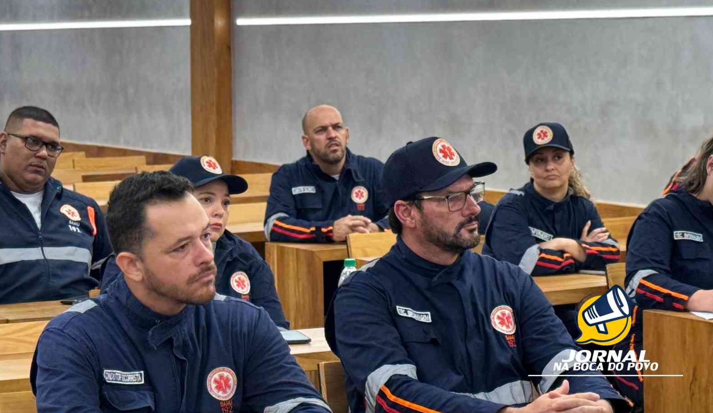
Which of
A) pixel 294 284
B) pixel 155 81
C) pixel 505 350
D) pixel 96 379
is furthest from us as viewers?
pixel 155 81

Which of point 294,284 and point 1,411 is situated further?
point 294,284

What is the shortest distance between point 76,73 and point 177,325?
1103 cm

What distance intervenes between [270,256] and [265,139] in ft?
14.2

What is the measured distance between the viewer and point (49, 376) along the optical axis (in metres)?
2.10

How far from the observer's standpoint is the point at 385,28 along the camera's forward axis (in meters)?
8.57

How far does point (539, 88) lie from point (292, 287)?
253cm

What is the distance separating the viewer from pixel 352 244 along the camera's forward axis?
16.0 feet

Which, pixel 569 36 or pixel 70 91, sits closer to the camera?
pixel 569 36

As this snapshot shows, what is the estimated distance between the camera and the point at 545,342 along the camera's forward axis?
8.78ft

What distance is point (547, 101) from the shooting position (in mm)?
7132

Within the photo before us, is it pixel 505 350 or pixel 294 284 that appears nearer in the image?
pixel 505 350

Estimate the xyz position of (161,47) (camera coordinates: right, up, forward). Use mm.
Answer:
(-1974, 1613, 11019)

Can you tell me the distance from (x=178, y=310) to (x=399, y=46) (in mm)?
6435

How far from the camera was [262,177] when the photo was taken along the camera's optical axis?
26.2 feet

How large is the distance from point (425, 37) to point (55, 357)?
250 inches

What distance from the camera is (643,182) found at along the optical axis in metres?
6.54

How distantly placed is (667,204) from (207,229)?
2.26m

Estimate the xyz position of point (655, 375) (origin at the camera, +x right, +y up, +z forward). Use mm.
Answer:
(1068, -603, 3831)

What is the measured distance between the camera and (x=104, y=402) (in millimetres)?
2129

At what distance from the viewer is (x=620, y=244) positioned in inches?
217

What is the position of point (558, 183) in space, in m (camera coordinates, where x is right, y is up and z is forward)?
(0.91, 0.10, 4.86)

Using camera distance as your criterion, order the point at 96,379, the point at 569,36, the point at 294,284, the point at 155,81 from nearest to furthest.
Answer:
the point at 96,379 → the point at 294,284 → the point at 569,36 → the point at 155,81
